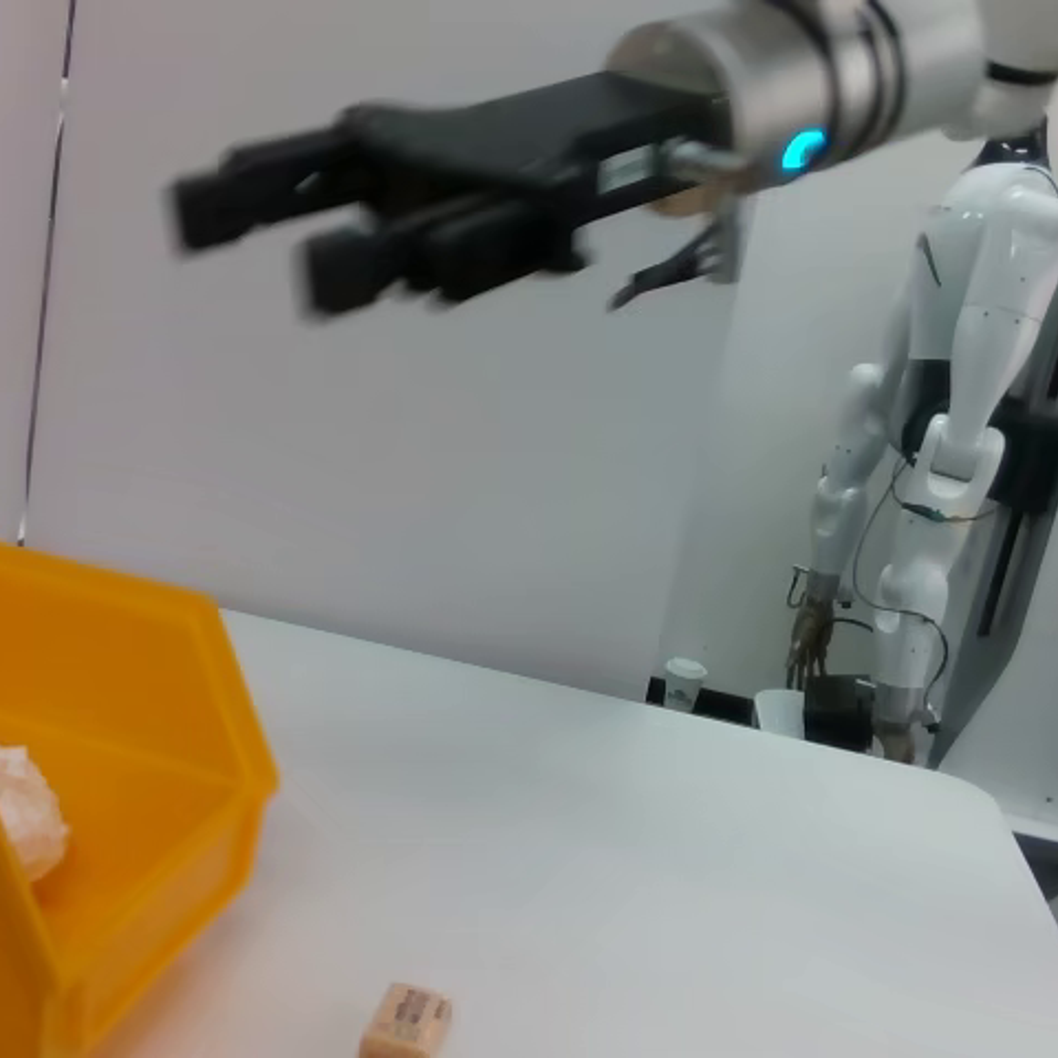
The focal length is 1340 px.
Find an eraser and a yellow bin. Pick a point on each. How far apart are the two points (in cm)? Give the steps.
Eraser: at (406, 1021), depth ≈ 43.4 cm
Yellow bin: at (128, 730), depth ≈ 47.3 cm
Difference across the image ≈ 13.3 cm
Depth difference = 47.3 − 43.4 = 3.9 cm
Total distance = √(difference across the image² + depth difference²) = √(13.3² + 3.9²) = 13.9 cm
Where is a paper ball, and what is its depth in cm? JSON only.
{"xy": [18, 805], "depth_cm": 44.7}
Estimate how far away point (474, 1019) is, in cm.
46.3
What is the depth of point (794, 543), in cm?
264.0
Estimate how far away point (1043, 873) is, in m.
2.00
